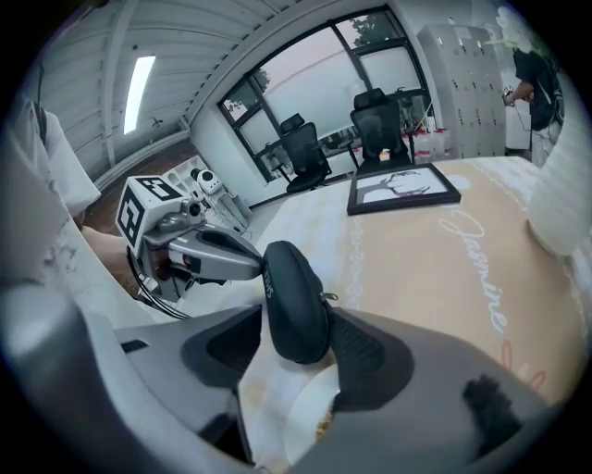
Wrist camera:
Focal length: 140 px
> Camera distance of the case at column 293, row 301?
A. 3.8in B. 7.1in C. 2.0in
A
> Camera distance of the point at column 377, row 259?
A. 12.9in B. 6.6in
B
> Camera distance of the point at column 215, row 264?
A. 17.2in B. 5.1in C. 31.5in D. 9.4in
B
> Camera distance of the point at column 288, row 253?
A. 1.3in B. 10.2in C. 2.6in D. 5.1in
D
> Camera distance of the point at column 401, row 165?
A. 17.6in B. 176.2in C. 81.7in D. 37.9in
D
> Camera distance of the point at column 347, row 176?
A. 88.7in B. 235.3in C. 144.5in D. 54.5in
A
